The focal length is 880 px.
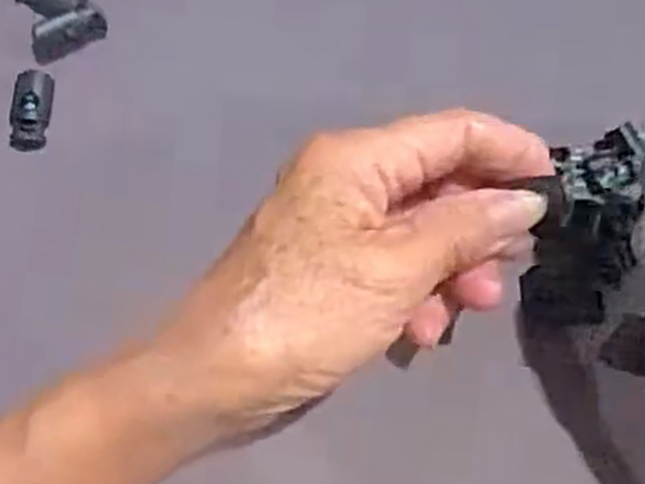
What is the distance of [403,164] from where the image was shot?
0.867 ft

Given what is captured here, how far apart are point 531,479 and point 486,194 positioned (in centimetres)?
10.0

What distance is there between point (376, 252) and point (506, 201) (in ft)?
0.17

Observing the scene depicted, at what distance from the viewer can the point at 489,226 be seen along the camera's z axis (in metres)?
0.27

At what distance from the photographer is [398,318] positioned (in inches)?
9.87

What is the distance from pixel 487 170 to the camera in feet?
0.93

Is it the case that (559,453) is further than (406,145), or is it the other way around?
(559,453)

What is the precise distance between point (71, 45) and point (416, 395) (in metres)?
0.18

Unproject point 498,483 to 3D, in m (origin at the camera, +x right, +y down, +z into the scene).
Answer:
(0.057, 0.081, 0.305)

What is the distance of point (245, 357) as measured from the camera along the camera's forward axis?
0.24 meters

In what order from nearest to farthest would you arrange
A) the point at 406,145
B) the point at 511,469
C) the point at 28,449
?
the point at 28,449, the point at 406,145, the point at 511,469

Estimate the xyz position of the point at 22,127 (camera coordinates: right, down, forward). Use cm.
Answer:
(-11.2, -4.3, 31.9)

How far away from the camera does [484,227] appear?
0.27m

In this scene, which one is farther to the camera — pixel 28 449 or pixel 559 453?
pixel 559 453

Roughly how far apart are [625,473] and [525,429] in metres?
0.04

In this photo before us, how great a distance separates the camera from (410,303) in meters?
0.25

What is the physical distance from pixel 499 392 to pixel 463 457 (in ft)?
0.09

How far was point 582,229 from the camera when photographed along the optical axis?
0.33 metres

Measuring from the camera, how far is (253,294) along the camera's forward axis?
0.24m

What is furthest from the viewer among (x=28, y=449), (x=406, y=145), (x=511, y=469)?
(x=511, y=469)

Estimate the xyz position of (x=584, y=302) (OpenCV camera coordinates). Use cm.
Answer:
(8.8, 2.2, 32.7)

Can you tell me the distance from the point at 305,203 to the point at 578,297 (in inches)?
4.84
